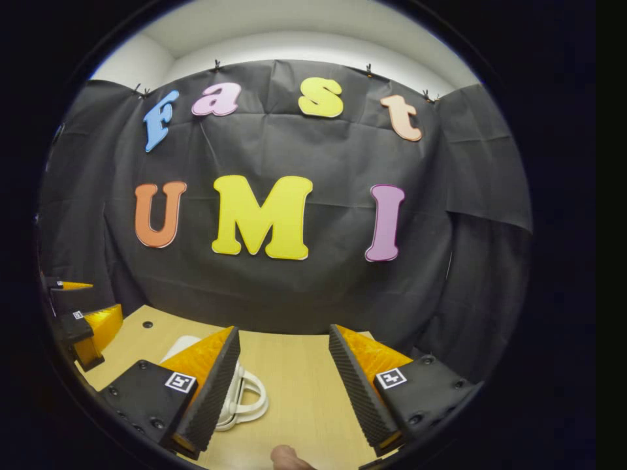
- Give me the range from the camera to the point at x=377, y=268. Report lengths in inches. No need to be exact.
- 32 in
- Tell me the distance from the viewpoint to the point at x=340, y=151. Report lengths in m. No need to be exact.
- 0.74 m
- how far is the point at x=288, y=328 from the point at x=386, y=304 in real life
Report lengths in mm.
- 427 mm
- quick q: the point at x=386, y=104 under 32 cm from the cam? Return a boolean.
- false
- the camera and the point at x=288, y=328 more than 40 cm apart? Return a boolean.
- true
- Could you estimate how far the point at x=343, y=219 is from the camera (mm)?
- 762 mm
